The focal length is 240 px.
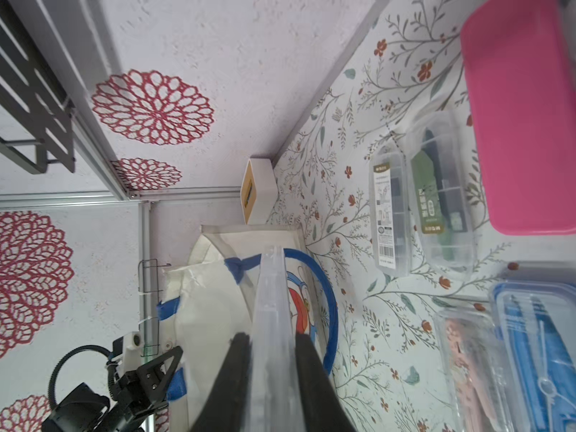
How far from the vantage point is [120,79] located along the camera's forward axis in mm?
361

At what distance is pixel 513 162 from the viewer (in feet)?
0.58

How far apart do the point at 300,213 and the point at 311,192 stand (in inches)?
2.82

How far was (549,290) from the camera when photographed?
16.7 cm

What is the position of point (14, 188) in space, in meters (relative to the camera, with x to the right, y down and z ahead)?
(-0.737, -0.068, 0.602)

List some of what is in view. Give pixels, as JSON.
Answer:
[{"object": "clear case", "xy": [270, 292]}]

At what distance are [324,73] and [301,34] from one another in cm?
9.0

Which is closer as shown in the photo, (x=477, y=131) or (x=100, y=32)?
(x=477, y=131)

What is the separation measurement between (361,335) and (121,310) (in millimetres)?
679

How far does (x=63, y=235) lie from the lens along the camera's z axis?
66.8 centimetres

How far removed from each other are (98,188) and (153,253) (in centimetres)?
23.9

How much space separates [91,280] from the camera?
2.192 ft

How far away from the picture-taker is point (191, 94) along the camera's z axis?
422mm

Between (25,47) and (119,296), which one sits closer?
(25,47)

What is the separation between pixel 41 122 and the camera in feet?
0.91

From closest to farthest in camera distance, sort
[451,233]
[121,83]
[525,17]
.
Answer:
[525,17]
[451,233]
[121,83]

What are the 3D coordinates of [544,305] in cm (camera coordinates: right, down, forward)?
(16.7, 5.5, 17.0)

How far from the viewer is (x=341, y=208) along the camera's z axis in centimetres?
39.1
